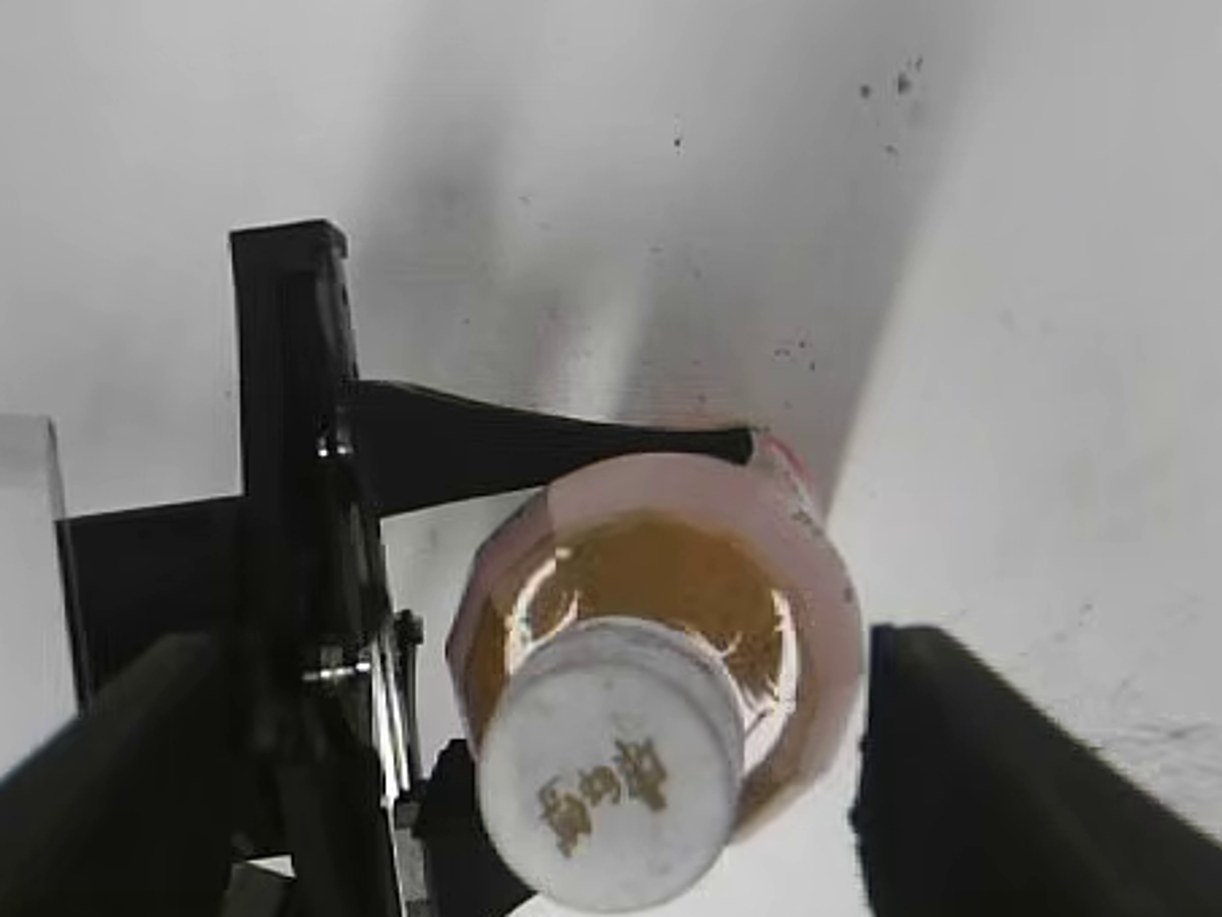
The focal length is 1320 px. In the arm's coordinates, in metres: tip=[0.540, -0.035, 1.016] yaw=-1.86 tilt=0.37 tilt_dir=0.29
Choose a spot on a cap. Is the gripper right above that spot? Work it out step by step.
Cap: at (608, 761)
Where the gripper would land: (602, 638)
Gap right in the image ≈ 0.002 m
Gap up in the image ≈ -0.012 m
Image right, in the arm's axes = (cos(yaw), sin(yaw)) = (cos(-1.86), sin(-1.86)) = (-0.285, -0.958)
Image up, in the arm's axes = (-sin(yaw), cos(yaw)) = (0.958, -0.285)
Move = gap right · image right + gap up · image up = 0.002 · (-0.285, -0.958) + (-0.012) · (0.958, -0.285) = (-0.012, 0.002) m
Goal = tip + move = (0.540, -0.035) + (-0.012, 0.002) = (0.528, -0.033) m
Distance to move = √((-0.012)² + 0.002²) = 0.012 m
Lined up (within 0.02 m)? 0.012 < 0.02, so yes
